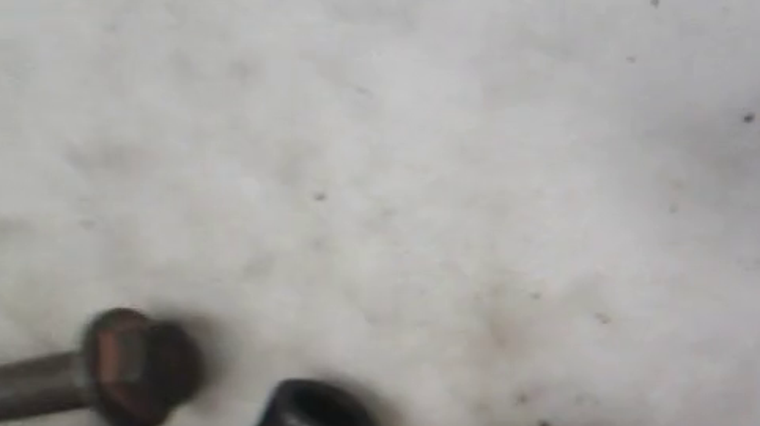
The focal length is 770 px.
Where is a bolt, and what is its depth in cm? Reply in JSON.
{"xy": [134, 368], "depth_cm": 12.4}
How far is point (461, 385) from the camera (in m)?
0.13
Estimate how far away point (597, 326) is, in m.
0.13
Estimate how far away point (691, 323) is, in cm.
12.7
